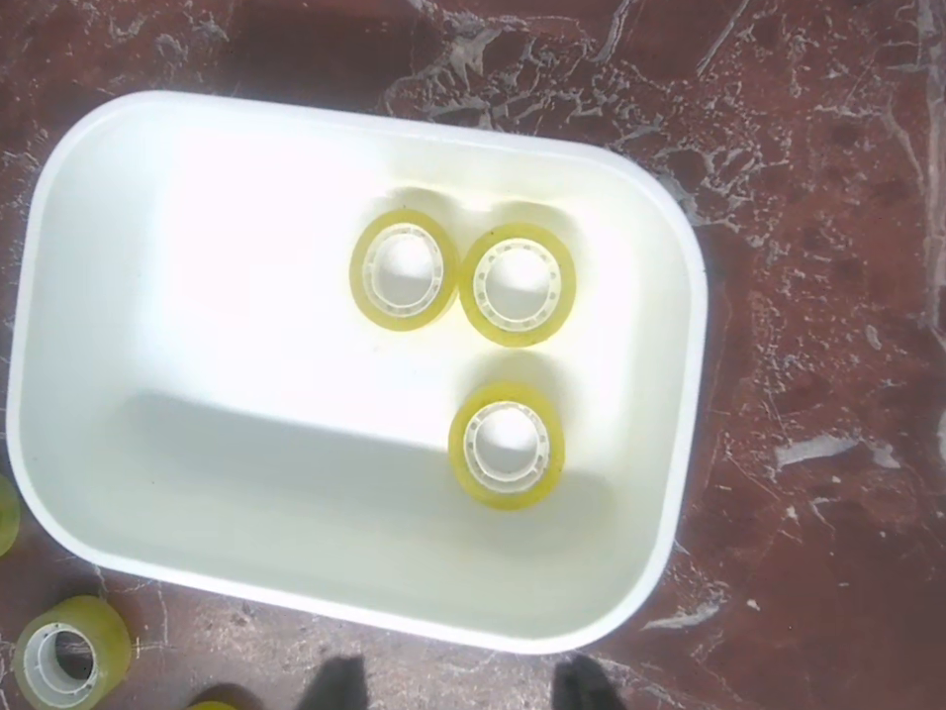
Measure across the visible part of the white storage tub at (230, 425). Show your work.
Physical span ≈ 24.6 cm
Opposite edges: (14, 326), (695, 417)
Apparent span = sqrt((695 - 14)^2 + (417 - 326)^2) = 687 px
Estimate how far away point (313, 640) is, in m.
0.305
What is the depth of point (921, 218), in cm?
27.7
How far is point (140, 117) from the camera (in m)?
0.246
